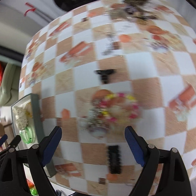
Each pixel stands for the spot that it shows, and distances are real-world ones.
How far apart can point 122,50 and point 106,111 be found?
143 millimetres

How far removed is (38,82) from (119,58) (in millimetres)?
270

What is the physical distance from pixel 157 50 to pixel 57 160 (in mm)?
410

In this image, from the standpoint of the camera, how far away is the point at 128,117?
0.178 metres

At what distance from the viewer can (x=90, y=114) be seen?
203mm

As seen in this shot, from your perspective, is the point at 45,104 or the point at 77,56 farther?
the point at 45,104

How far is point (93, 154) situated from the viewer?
7.53 inches

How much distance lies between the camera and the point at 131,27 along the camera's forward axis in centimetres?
18.8

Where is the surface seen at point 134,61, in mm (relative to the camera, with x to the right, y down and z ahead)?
(81, -82, 182)

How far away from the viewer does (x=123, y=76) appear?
188mm

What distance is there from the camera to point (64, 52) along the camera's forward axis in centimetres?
24.6

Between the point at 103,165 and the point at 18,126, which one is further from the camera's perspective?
the point at 18,126

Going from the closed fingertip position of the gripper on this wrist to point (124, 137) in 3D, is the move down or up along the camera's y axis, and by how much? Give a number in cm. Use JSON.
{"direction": "down", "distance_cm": 3.8}

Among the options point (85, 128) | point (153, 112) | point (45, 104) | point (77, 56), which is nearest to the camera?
point (153, 112)

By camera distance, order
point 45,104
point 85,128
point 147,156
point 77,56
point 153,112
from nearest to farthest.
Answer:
point 147,156 → point 153,112 → point 85,128 → point 77,56 → point 45,104

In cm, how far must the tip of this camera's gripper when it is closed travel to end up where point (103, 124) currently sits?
6.8

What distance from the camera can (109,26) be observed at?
0.208 m

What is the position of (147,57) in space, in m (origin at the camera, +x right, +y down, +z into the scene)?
(0.111, -0.090, 0.174)

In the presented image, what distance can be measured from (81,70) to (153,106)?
0.601 ft

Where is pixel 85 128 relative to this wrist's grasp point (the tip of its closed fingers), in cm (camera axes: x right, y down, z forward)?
(-2.2, 2.7, 7.6)

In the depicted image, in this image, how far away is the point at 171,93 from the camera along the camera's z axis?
15.2cm

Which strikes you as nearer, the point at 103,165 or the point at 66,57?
the point at 103,165

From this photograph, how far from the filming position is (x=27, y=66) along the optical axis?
315mm

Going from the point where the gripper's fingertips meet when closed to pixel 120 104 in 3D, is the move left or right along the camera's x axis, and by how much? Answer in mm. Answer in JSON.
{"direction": "right", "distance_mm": 50}

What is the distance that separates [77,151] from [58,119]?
3.93 inches

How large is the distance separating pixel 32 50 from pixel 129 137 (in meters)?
0.498

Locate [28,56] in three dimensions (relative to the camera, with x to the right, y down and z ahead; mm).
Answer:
(-334, -210, 326)
